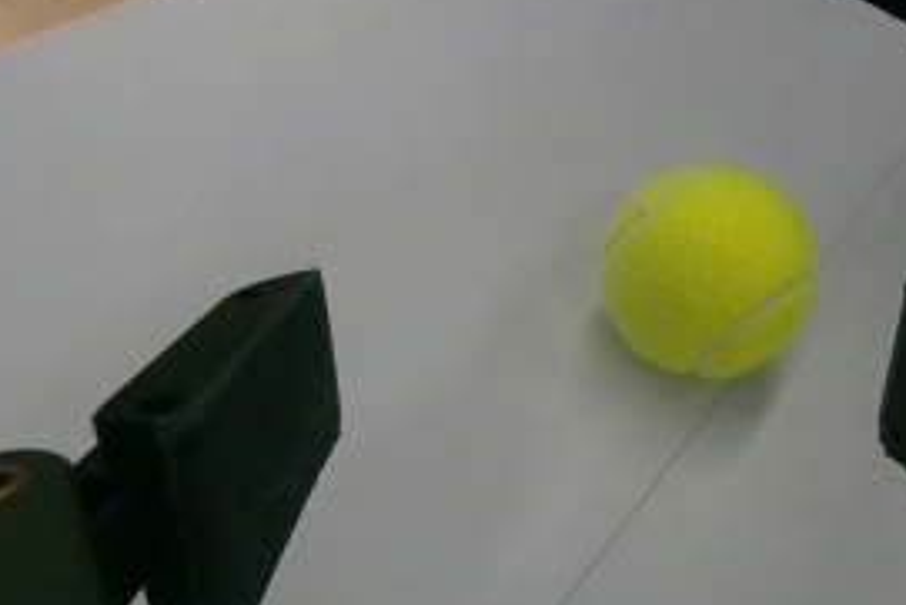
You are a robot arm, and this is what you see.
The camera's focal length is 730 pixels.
To grasp the tennis ball, the gripper must open about 6.1 cm.
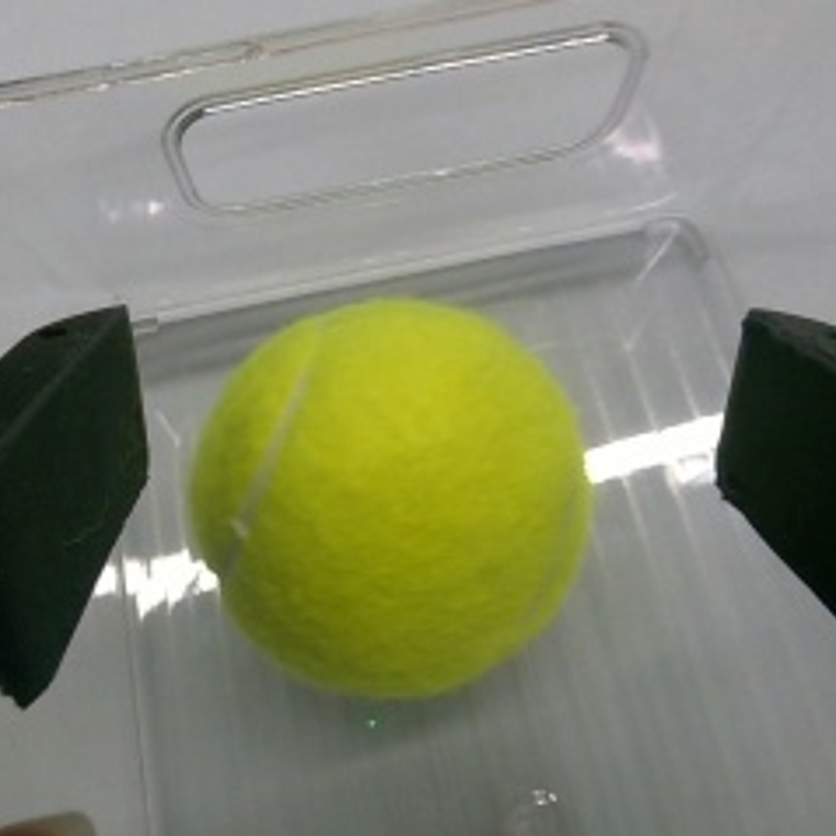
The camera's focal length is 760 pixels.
To grasp the yellow-green tennis ball, the gripper must open about 6.0 cm.
